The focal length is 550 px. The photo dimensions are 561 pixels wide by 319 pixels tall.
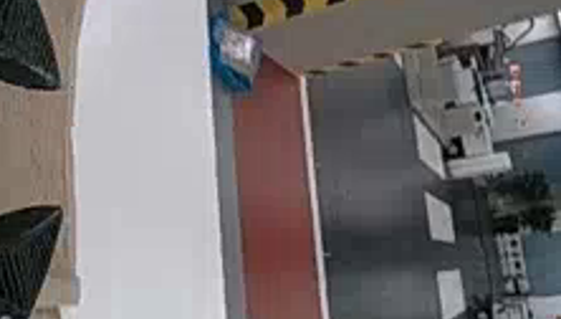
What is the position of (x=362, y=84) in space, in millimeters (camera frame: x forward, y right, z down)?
(4761, 699, -645)

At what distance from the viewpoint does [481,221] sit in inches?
453.87

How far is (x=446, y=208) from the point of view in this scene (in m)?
7.768

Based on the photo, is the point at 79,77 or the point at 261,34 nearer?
the point at 79,77

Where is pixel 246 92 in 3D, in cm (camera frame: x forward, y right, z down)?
(258.4, -16.5, -31.8)

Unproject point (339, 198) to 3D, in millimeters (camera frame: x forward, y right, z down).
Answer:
(3648, 383, 255)

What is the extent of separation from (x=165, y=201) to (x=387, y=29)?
2.317 metres

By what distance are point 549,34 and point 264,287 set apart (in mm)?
13050

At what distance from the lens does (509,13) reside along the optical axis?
8.320 ft

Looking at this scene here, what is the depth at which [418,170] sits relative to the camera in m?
6.340

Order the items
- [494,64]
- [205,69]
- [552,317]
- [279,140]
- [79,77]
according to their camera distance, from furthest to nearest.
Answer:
[552,317] > [494,64] > [279,140] > [205,69] > [79,77]

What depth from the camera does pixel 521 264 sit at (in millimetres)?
13233

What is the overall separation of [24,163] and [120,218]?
89 mm

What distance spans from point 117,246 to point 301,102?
2946mm

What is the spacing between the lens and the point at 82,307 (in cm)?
33.8

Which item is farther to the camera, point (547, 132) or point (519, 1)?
point (547, 132)

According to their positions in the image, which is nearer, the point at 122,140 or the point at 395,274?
the point at 122,140

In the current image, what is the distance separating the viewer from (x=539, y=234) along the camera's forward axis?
1334.6 centimetres

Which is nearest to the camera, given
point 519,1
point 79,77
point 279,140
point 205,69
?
point 79,77

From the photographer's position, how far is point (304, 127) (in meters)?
3.264

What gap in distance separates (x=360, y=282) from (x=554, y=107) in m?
11.294

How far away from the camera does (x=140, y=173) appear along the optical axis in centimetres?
41.2

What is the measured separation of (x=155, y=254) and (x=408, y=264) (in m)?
4.916
